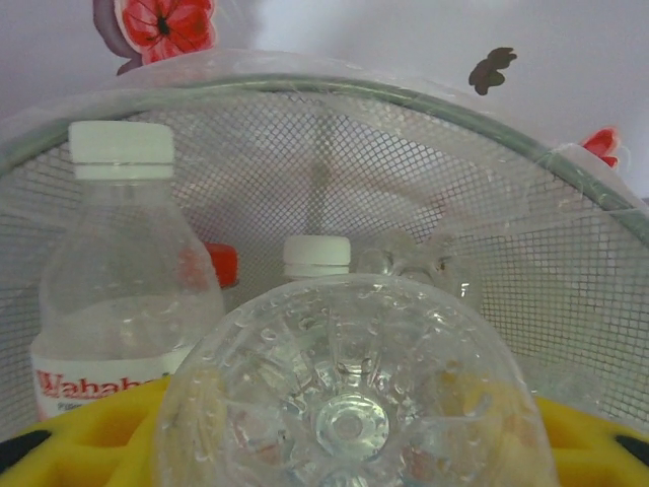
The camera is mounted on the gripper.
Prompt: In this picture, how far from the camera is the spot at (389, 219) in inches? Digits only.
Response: 8.3

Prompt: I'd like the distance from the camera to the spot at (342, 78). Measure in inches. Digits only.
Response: 6.9

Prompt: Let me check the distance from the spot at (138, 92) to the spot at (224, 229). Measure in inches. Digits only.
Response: 3.2

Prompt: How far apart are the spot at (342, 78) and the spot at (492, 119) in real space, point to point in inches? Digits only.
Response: 2.6

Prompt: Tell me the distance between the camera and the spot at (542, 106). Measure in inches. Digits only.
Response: 14.3

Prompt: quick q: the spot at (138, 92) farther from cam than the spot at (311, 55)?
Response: no

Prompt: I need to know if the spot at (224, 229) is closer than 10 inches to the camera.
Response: yes

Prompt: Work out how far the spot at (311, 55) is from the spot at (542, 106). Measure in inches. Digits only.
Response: 8.5

